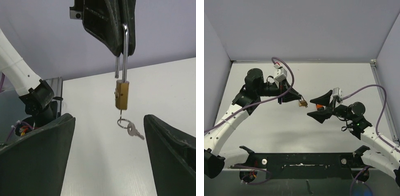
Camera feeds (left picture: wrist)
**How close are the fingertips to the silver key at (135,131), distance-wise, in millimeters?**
363mm

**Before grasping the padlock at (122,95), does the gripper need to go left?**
no

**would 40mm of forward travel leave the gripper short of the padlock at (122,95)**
no

